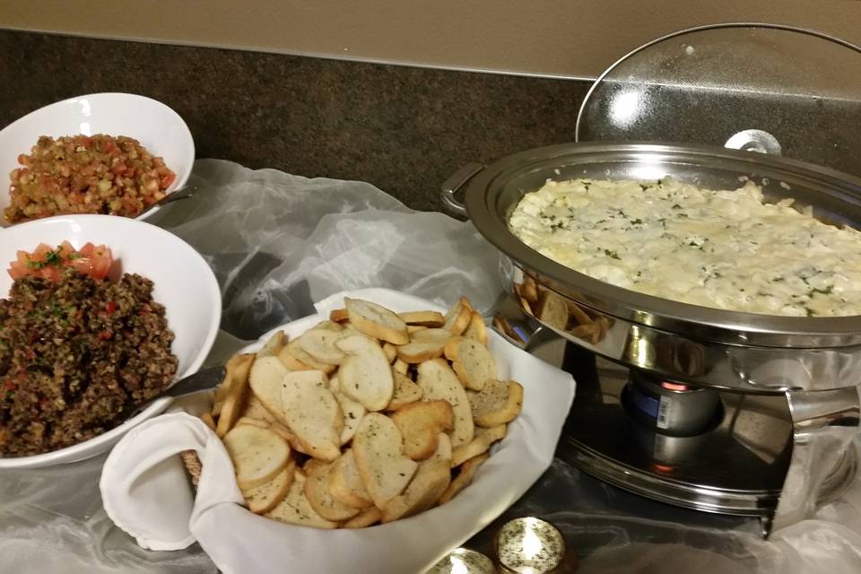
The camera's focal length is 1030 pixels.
Q1. In this image, which is closer: the point at 798,8 or the chafing dish handle at 456,186?
A1. the chafing dish handle at 456,186

Q2. camera to the toasted bread slice at 381,458 distance pls
In cm, please.
A2. about 72.6 cm

Q3. Work out how far the point at 377,75 is from the camera's viewpoint. In cm, please.
A3. about 110.0 cm

Q4. Tell me how far into the scene the point at 446,426 sits, measured from the camera. In cm, please.
A4. about 76.0 cm

Q5. What depth would a depth sensor at the camera report for the point at 213,210 (cm)?
A5. about 107.8 cm

Q6. Distance from the chafing dish handle at 456,186 to the toasted bread slice at 381,458 (cm)?
A6. about 22.9 cm

